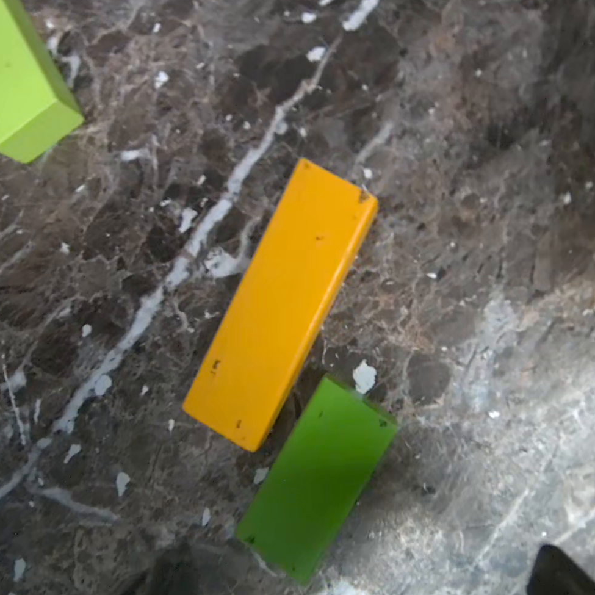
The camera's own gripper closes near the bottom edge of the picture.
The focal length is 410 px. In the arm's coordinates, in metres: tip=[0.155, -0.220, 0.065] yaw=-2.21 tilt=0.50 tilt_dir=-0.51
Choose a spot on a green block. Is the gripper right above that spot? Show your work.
Green block: pixel (342, 435)
Going straight down, the gripper lands at: (363, 498)
Error right in the picture ≈ -0.007 m
Error up in the picture ≈ 0.020 m
Picture right, in the arm's axes = (cos(yaw), sin(yaw)) = (cos(-2.21), sin(-2.21)) = (-0.597, -0.803)
Picture up, in the arm's axes = (-sin(yaw), cos(yaw)) = (0.803, -0.597)
Move = error right × picture right + error up × picture up = -0.007 × (-0.597, -0.803) + 0.020 × (0.803, -0.597) = (0.020, -0.006) m
Target = tip + move = (0.155, -0.220) + (0.020, -0.006) = (0.175, -0.226) m
Length of the move = √(0.020² + (-0.006)²) = 0.021 m
Lined up (within 0.02 m)? 0.021 ≥ 0.02, so no
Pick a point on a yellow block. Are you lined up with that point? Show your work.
Yellow block: pixel (325, 211)
Going straight down, the gripper lands at: (363, 498)
Error right in the picture ≈ -0.012 m
Error up in the picture ≈ 0.088 m
Picture right, in the arm's axes = (cos(yaw), sin(yaw)) = (cos(-2.21), sin(-2.21)) = (-0.597, -0.803)
Picture up, in the arm's axes = (-sin(yaw), cos(yaw)) = (0.803, -0.597)
Move = error right × picture right + error up × picture up = -0.012 × (-0.597, -0.803) + 0.088 × (0.803, -0.597) = (0.078, -0.043) m
Target = tip + move = (0.155, -0.220) + (0.078, -0.043) = (0.233, -0.263) m
Length of the move = √(0.078² + (-0.043)²) = 0.089 m
Lined up (within 0.02 m)? 0.089 ≥ 0.02, so no
